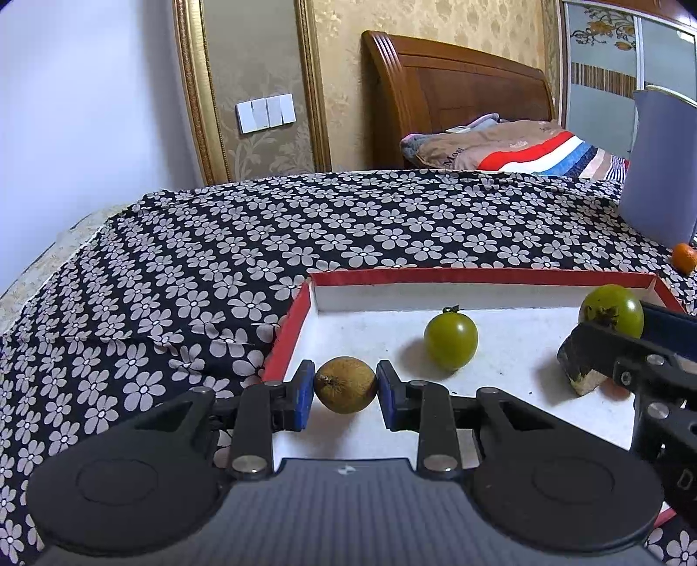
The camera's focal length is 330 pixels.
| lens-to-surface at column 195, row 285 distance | 0.301 meters |
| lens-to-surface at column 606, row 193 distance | 0.439 meters |
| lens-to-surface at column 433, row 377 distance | 0.194 meters |
